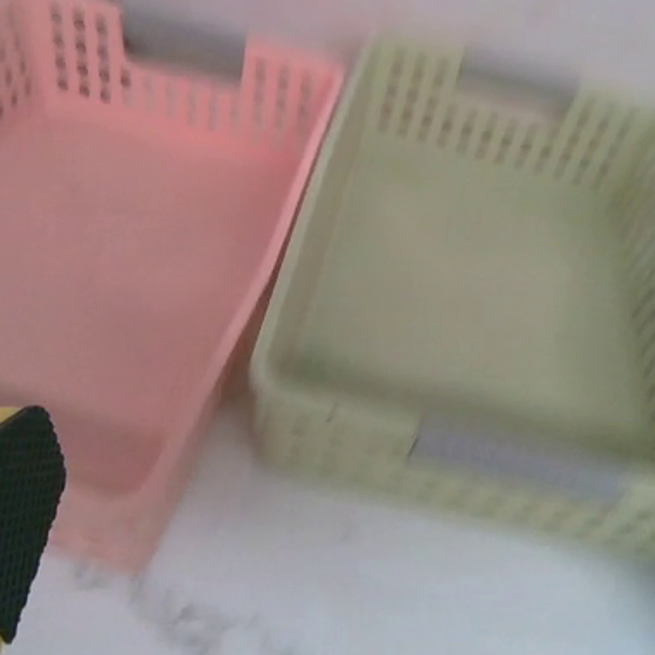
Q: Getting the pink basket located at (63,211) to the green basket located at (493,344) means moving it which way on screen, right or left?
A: right
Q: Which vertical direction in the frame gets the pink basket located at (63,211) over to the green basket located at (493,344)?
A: down
